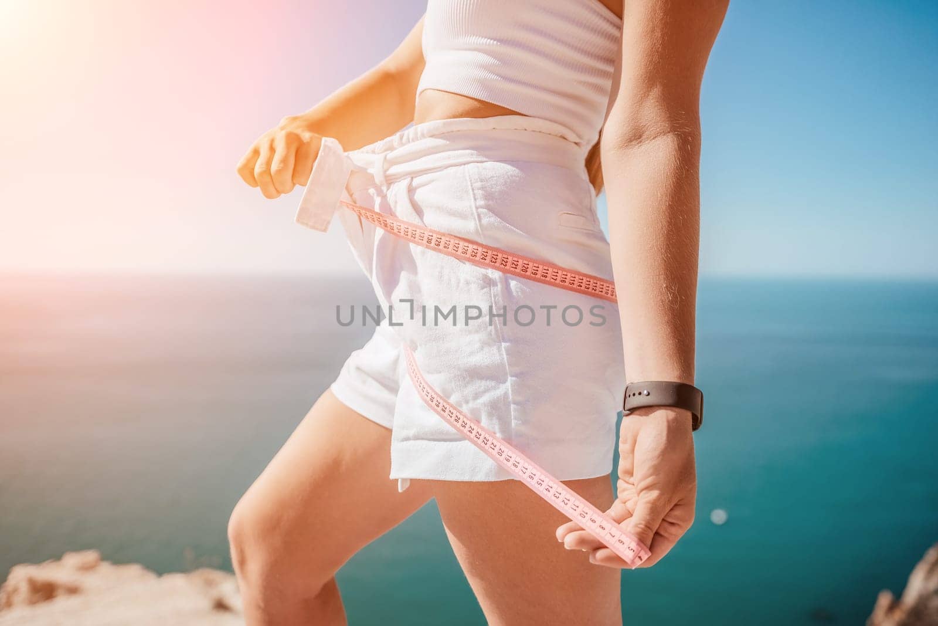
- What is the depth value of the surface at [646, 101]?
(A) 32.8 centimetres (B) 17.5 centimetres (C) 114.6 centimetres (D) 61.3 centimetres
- D
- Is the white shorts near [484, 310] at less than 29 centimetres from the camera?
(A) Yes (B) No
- B
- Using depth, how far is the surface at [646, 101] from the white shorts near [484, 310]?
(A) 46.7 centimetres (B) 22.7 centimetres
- B
